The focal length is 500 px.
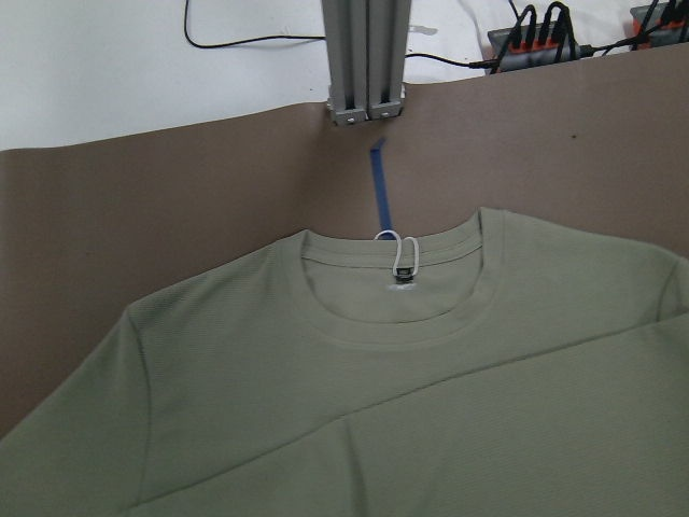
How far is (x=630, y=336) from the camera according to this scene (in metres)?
0.417

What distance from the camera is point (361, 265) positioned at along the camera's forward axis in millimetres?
442

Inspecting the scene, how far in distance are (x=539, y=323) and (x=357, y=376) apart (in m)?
0.161

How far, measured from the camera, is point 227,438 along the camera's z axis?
16.16 inches

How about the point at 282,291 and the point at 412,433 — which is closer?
the point at 412,433

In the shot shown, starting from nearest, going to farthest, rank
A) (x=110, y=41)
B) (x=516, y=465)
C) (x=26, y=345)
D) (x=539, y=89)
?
(x=516, y=465) < (x=26, y=345) < (x=539, y=89) < (x=110, y=41)

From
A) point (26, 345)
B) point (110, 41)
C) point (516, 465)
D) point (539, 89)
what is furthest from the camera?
point (110, 41)

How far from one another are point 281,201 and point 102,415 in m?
0.238

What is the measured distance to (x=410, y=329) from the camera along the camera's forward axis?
0.427 meters

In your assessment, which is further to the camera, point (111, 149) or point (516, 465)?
point (111, 149)

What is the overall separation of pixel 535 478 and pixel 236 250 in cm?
31.3

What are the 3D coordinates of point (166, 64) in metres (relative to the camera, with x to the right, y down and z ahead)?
(-0.224, -0.240, 0.620)

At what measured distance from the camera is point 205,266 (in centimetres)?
44.8

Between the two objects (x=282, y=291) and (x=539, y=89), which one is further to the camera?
(x=539, y=89)

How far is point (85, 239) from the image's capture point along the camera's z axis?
0.459 meters

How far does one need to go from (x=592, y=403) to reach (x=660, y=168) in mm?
222

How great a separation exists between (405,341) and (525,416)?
11.3 cm

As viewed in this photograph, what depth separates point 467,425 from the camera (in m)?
0.404

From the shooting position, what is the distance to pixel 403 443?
1.318 feet

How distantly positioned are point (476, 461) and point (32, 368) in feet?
1.261

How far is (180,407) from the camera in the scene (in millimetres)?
419

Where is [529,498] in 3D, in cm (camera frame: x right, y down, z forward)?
(14.3, 18.9, 38.9)

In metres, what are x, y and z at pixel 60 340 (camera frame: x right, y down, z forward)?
(-0.251, 0.074, 0.438)
